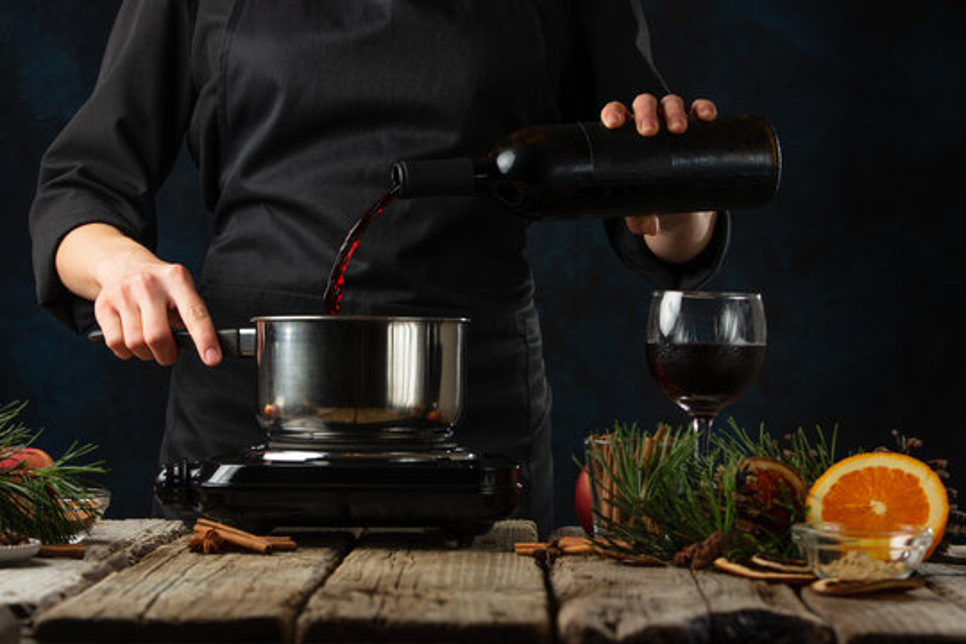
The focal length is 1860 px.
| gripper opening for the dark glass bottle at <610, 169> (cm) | 7 |
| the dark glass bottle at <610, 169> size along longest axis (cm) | 31 |
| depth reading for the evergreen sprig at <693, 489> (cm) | 131 |
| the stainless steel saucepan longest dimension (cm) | 26 |
